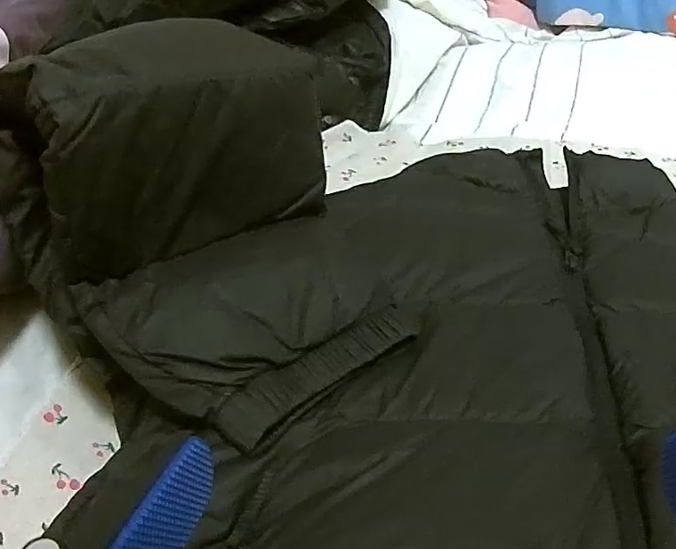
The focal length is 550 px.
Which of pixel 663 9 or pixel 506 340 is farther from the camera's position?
pixel 663 9

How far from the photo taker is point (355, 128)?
575mm

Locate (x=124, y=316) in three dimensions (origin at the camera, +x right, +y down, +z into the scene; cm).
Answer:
(-8.7, 1.6, 21.2)

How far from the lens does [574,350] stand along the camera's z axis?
0.827ft

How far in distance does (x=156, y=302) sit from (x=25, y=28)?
11.29 inches

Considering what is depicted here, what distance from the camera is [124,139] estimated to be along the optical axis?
0.672ft

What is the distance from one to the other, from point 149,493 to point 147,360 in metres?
0.123

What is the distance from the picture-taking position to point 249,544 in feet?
0.570

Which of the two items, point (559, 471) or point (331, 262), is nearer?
point (559, 471)

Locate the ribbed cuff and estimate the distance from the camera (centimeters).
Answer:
(335, 360), 22.2 centimeters

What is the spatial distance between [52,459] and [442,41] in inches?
26.34

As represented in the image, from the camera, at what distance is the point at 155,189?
0.218 m

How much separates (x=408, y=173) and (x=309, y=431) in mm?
238

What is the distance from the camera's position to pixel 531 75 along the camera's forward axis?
2.071 feet

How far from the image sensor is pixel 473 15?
742 millimetres

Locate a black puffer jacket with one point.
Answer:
[522,400]

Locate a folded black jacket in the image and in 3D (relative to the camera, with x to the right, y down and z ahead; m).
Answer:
[166,133], at (-0.072, -0.057, 0.215)

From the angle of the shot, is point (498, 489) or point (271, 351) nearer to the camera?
point (498, 489)

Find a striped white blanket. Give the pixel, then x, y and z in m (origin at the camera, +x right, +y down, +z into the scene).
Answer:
(611, 98), at (0.320, -0.215, 0.577)

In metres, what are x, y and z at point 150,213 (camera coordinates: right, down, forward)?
(-0.078, -0.025, 0.220)

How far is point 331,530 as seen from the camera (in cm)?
17.2
